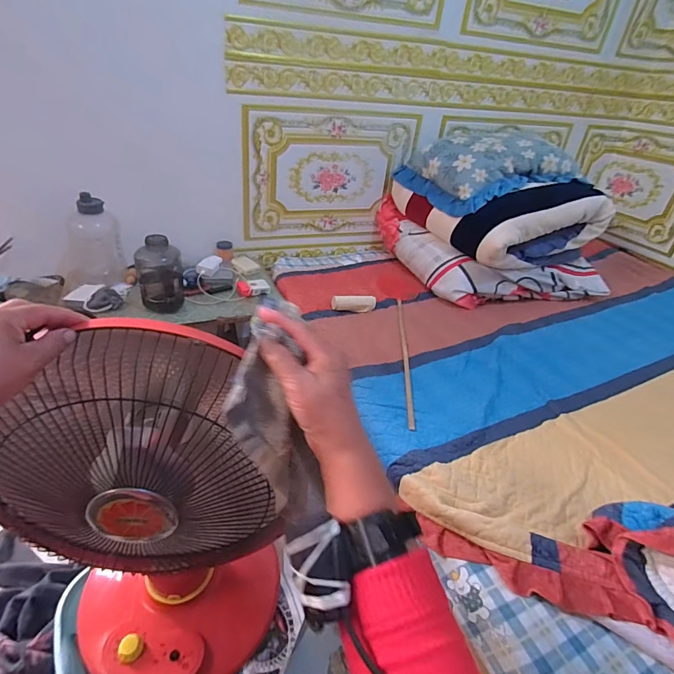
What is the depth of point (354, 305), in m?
1.208
